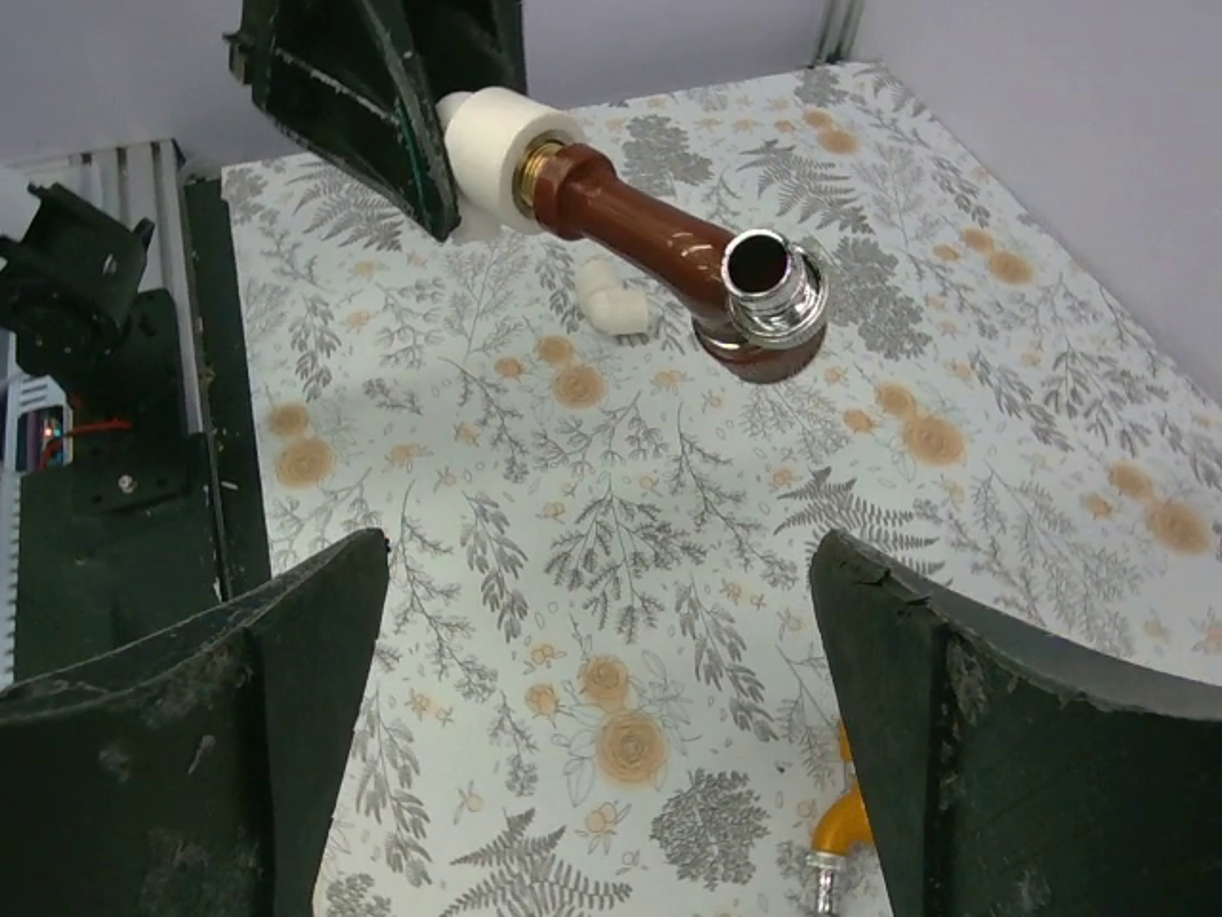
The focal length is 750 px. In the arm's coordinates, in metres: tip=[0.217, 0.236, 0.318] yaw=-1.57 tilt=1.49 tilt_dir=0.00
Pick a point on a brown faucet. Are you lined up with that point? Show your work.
Brown faucet: pixel (753, 291)
Going straight down, the gripper lands at: (575, 820)
Error right in the picture ≈ 0.032 m
Error up in the picture ≈ 0.048 m
Picture right, in the arm's axes = (cos(yaw), sin(yaw)) = (cos(-1.57), sin(-1.57)) = (0.001, -1.000)
Picture up, in the arm's axes = (-sin(yaw), cos(yaw)) = (1.000, 0.001)
Move = error right * picture right + error up * picture up = 0.032 * (0.001, -1.000) + 0.048 * (1.000, 0.001) = (0.048, -0.032) m
Goal = tip + move = (0.217, 0.236) + (0.048, -0.032) = (0.265, 0.204) m
Distance to move = sqrt(0.048^2 + (-0.032)^2) = 0.058 m
Lined up (within 0.02 m)? 0.058 >= 0.02, so no
